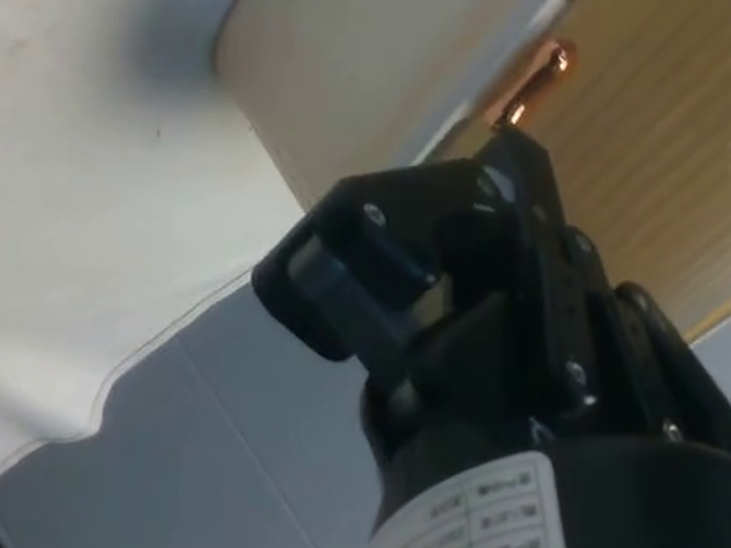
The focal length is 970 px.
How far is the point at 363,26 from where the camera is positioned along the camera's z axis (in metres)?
0.428

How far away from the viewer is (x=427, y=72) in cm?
40.0

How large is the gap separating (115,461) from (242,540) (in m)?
0.242

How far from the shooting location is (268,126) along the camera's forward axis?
494mm

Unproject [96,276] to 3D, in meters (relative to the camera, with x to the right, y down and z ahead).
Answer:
(-0.179, 0.002, 0.648)

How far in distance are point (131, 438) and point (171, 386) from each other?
10.5 cm

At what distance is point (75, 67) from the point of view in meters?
0.459

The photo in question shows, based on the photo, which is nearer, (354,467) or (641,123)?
(641,123)

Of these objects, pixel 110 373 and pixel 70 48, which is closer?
pixel 70 48

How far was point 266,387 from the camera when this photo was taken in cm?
147.7

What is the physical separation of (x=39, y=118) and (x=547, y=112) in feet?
0.804

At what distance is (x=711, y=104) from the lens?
37.4 cm

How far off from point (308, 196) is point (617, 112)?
0.535ft

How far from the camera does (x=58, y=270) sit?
608mm

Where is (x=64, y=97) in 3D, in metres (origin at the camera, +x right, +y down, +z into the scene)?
(-0.144, -0.084, 0.473)

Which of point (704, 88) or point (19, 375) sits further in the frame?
point (19, 375)

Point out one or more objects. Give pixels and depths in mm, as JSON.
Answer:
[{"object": "handle", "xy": [543, 77], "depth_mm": 375}]

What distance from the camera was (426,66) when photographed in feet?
1.316
